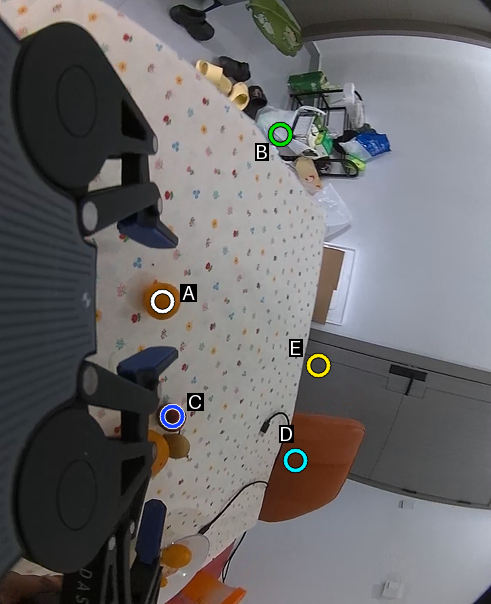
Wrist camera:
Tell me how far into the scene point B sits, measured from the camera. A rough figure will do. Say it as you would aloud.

One hundred thirty-six centimetres.

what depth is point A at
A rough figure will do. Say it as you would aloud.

Eighteen centimetres.

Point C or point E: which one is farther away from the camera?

Point E.

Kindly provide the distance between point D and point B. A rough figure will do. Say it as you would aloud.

One hundred fifty-three centimetres.

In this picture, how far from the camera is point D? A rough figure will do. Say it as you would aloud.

Sixty-five centimetres.

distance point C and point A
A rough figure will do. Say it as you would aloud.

Ten centimetres.

